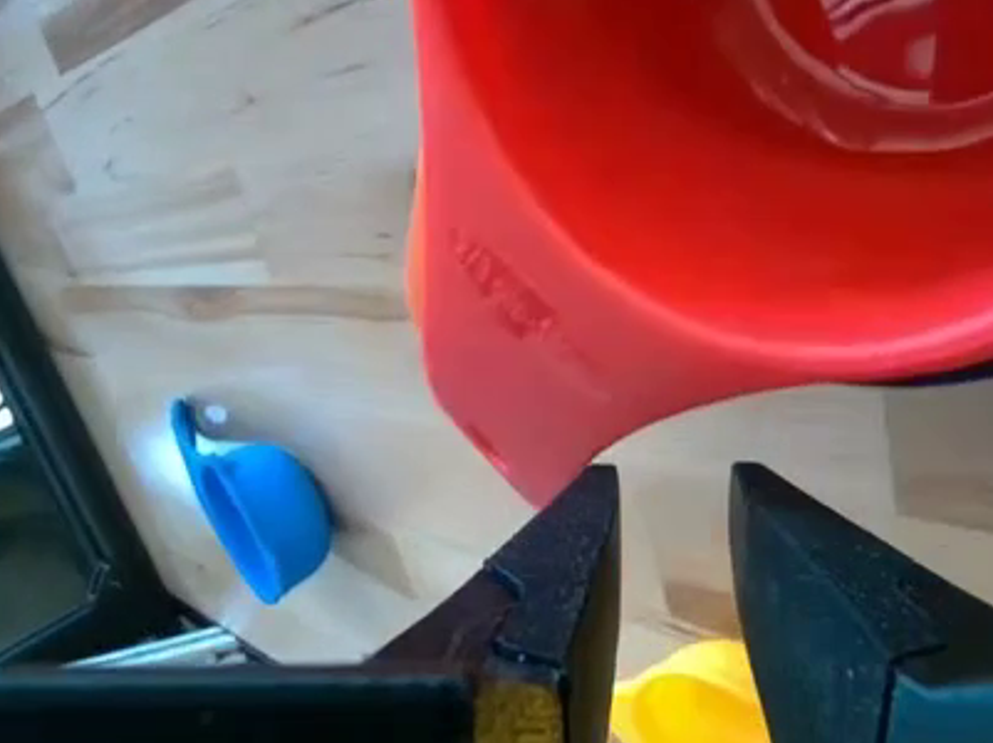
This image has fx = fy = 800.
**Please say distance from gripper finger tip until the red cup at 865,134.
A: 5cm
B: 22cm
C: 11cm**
A: 5cm

